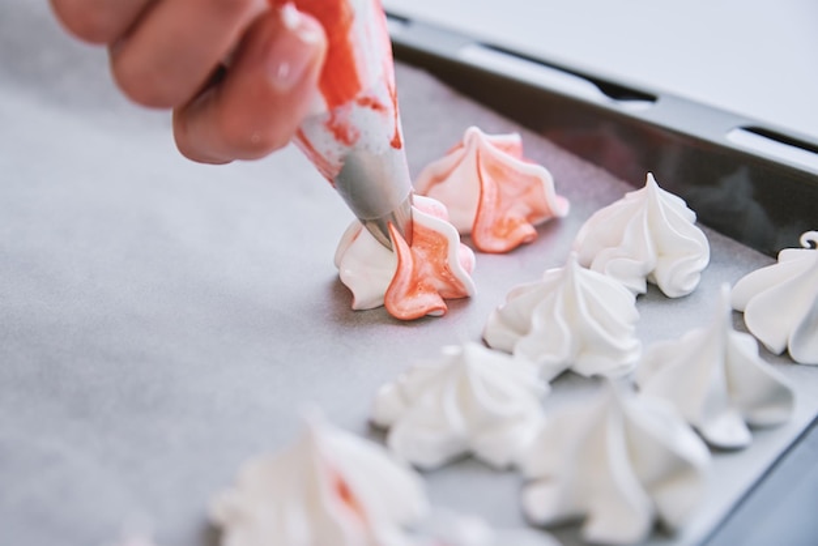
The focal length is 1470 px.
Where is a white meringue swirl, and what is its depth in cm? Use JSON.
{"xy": [461, 408], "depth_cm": 33.1}
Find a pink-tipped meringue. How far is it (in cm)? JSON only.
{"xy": [493, 191], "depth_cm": 40.9}
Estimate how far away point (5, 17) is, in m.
0.516
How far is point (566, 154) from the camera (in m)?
0.444
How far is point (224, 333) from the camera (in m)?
0.370
